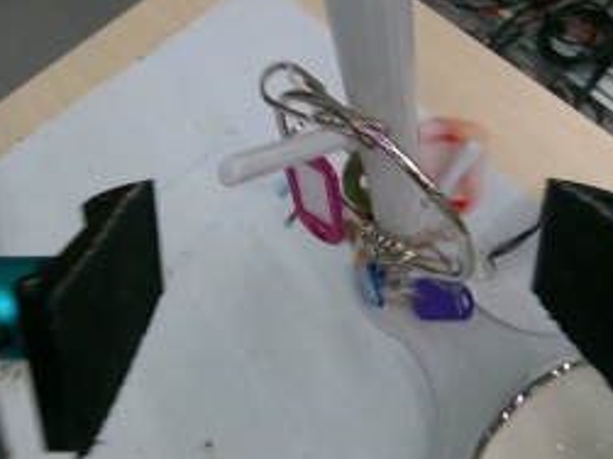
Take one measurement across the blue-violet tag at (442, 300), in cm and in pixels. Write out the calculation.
True span ≈ 3.4 cm
Endpoints: (411, 300), (472, 300)
Apparent span = 472 − 411 = 61 px
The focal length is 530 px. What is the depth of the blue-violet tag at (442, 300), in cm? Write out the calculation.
Depth = focal length × true span / apparent span = 530 × 3.4 / 61 = 29.5 cm
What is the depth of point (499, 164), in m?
0.364
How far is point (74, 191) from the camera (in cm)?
41.8
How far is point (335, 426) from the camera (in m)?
0.298
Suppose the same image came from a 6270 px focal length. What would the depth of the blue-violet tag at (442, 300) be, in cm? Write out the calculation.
Depth = focal length × true span / apparent span = 6270 × 3.4 / 61 = 349.5 cm
